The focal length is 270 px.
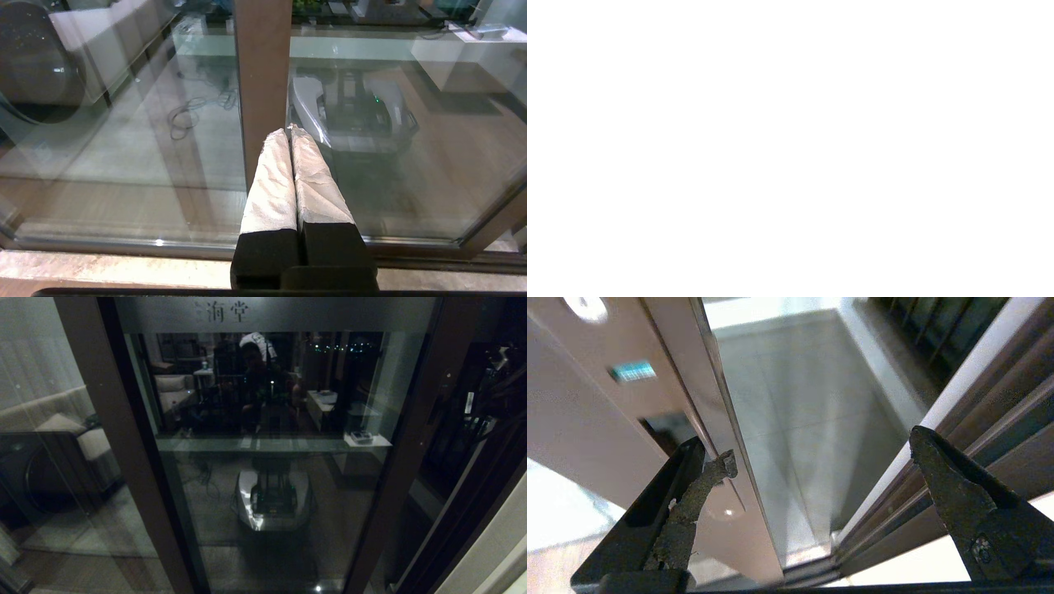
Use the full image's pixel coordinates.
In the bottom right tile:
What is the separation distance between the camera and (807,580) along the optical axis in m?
1.085
